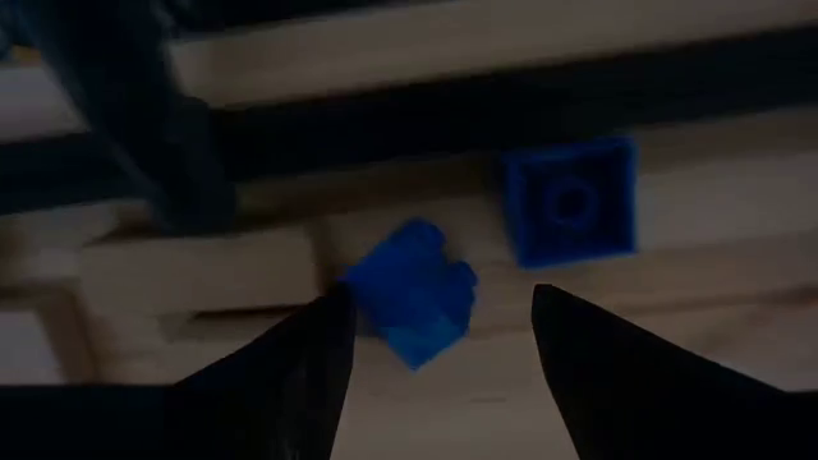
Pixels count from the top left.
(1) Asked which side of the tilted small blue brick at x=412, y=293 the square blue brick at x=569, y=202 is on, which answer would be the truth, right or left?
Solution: right
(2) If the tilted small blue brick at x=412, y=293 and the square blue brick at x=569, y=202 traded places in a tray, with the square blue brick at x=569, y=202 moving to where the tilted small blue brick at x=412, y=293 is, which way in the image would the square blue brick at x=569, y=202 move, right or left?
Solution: left
